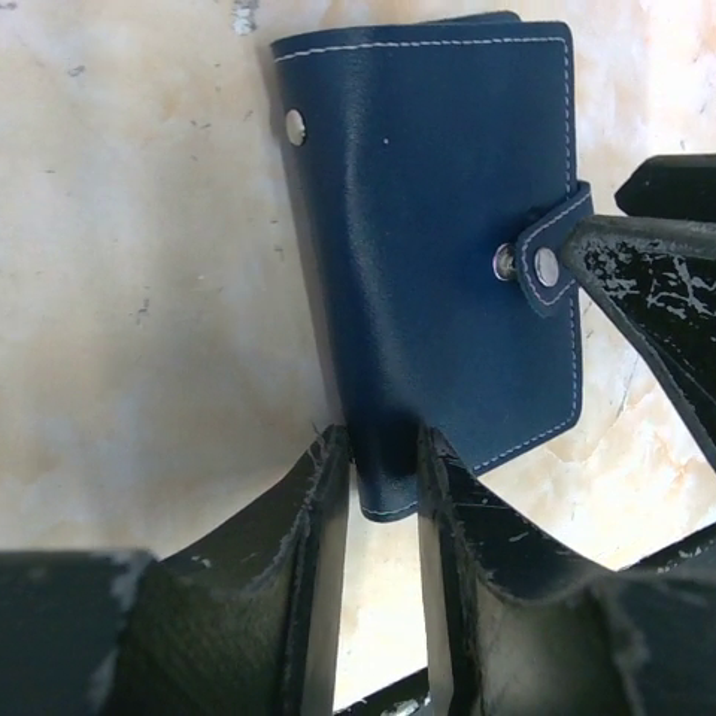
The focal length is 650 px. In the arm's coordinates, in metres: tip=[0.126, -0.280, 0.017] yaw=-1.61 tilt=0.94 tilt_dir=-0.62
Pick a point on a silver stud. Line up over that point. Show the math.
Silver stud: pixel (296, 126)
Going straight down, the gripper lands at: (378, 441)
Gap right in the image ~ -0.022 m
Gap up in the image ~ 0.067 m
Image right, in the arm's axes = (cos(yaw), sin(yaw)) = (cos(-1.61), sin(-1.61)) = (-0.039, -0.999)
Image up, in the arm's axes = (-sin(yaw), cos(yaw)) = (0.999, -0.039)
Move = gap right * image right + gap up * image up = -0.022 * (-0.039, -0.999) + 0.067 * (0.999, -0.039) = (0.068, 0.019) m
Goal = tip + move = (0.126, -0.280) + (0.068, 0.019) = (0.194, -0.261) m
Distance to move = sqrt(0.068**2 + 0.019**2) = 0.071 m
Lined up to begin with (within 0.02 m)? 0.071 >= 0.02, so no
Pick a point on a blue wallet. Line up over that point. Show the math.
Blue wallet: pixel (427, 105)
Going straight down, the gripper lands at: (378, 441)
Gap right in the image ~ 0.006 m
Gap up in the image ~ 0.074 m
Image right, in the arm's axes = (cos(yaw), sin(yaw)) = (cos(-1.61), sin(-1.61)) = (-0.039, -0.999)
Image up, in the arm's axes = (-sin(yaw), cos(yaw)) = (0.999, -0.039)
Move = gap right * image right + gap up * image up = 0.006 * (-0.039, -0.999) + 0.074 * (0.999, -0.039) = (0.074, -0.009) m
Goal = tip + move = (0.126, -0.280) + (0.074, -0.009) = (0.200, -0.289) m
Distance to move = sqrt(0.074**2 + (-0.009)**2) = 0.075 m
Lined up to begin with (within 0.02 m)? 0.075 >= 0.02, so no
